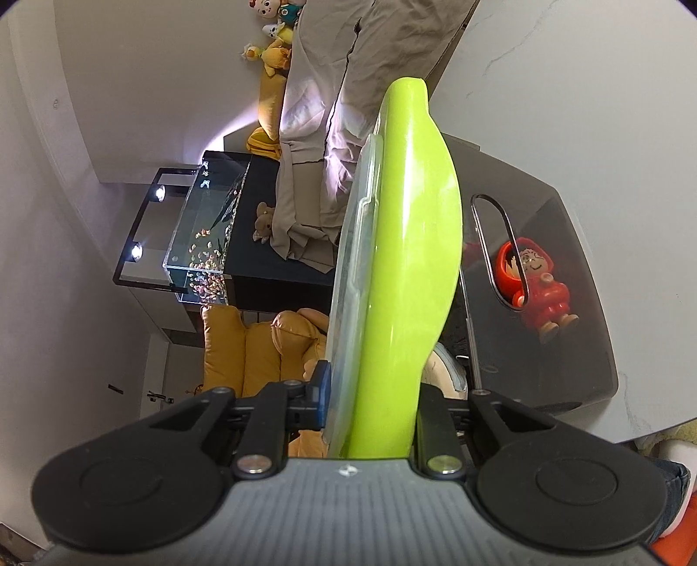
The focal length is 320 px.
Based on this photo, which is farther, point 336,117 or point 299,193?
point 299,193

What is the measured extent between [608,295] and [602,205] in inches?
2.82

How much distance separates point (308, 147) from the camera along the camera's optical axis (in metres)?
1.71

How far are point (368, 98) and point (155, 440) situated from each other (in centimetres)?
108.4

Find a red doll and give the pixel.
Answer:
(538,287)

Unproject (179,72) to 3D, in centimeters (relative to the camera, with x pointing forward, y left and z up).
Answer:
(141.0, 101.6, 133.2)

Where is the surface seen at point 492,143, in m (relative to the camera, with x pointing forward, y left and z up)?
(0.342, -0.178, 0.188)

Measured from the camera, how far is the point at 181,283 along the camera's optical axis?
1.67 m

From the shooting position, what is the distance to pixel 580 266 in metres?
0.21

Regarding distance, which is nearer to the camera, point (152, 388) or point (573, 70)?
point (573, 70)

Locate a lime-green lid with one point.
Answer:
[409, 261]

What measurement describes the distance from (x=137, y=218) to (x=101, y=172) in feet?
2.79

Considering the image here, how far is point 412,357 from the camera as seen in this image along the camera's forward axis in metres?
0.08

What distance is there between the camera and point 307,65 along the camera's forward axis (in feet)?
4.21

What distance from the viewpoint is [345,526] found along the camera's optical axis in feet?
0.14

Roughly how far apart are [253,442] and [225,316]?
1600 mm

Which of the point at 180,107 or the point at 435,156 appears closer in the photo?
the point at 435,156

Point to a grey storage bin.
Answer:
(541, 366)

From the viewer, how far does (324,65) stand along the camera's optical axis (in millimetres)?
1272

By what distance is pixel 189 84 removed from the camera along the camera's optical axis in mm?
1494
